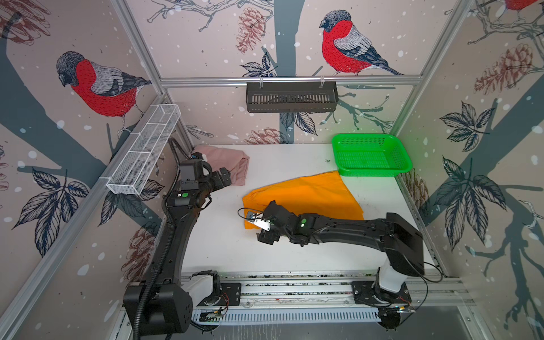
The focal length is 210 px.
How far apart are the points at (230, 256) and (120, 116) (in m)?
0.672
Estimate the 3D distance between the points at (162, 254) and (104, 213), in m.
0.407
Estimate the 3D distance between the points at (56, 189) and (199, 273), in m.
0.444
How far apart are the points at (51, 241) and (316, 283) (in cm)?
80.4
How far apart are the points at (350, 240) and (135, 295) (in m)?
0.456
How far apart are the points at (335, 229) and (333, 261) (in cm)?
38.1
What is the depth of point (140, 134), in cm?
77.7
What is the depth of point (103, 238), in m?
0.668
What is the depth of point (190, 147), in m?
1.241
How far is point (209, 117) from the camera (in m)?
1.117
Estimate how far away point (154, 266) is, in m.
0.412
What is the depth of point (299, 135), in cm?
121.7
